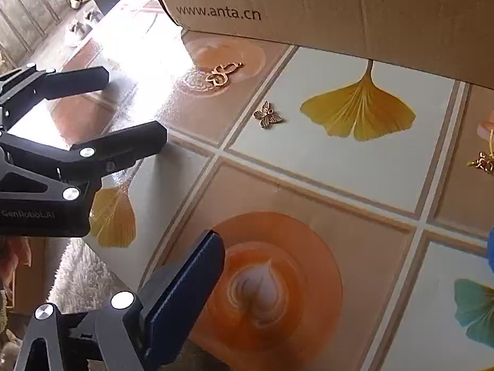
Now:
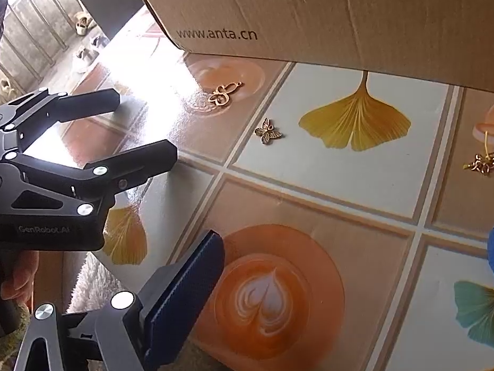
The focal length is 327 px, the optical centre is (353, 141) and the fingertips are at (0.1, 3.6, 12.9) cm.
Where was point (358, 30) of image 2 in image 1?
[368, 18]
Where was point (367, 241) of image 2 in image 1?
[368, 234]
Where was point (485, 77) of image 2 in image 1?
[492, 76]
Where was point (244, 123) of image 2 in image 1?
[243, 105]
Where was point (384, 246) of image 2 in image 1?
[384, 240]
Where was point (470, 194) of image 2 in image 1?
[473, 192]
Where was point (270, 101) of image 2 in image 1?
[271, 84]
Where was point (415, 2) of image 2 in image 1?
out of view
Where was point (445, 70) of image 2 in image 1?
[453, 66]
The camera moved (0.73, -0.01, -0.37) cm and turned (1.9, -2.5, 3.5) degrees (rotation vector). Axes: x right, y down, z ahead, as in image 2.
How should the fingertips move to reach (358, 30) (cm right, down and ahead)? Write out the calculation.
Same point in image 1: (368, 18)
Lens distortion: small
With the camera's turn undone = (368, 18) rotated by (-1.9, 2.5, -3.5) degrees = (375, 29)
Shift in x = 375 - 358 = 17 px
Pixels from centre = 375 - 353 = 22 px
Depth = (focal length × move right - pixels from centre × move ahead) / shift = (327 × 0.73 - 22 × (-0.37)) / 17 = (238.71 - (-8.14)) / 17 = 246.85 / 17 = 14.5 cm
Right of the camera ≈ 0.2 cm
Down from the camera ≈ -5.1 cm
From the fingertips = (right, down, depth) - fingertips = (0.2, -5.1, 14.5) - (0.1, 3.6, 12.9) = (0.1, -8.7, 1.6) cm
Would the fingertips close on that exact spot? no
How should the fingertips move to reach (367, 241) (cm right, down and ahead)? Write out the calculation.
Same point in image 1: (368, 234)
Lens distortion: small
With the camera's turn undone = (368, 234) rotated by (-1.9, 2.5, -3.5) degrees = (389, 245)
Shift in x = 389 - 367 = 22 px
Pixels from centre = 389 - 353 = 36 px
Depth = (focal length × move right - pixels from centre × move ahead) / shift = (327 × 0.73 - 36 × (-0.37)) / 22 = (238.71 - (-13.32)) / 22 = 252.03 / 22 = 11.5 cm
Right of the camera = (x - centre x) × depth / focal length = (367 - 353) × 11.5 / 327 = 0.5 cm
Down from the camera = (y - centre y) × depth / focal length = (241 - 141) × 11.5 / 327 = 3.5 cm
From the fingertips = (right, down, depth) - fingertips = (0.5, 3.5, 11.5) - (0.1, 3.6, 12.9) = (0.4, -0.1, -1.4) cm
Would the fingertips close on that exact spot? yes
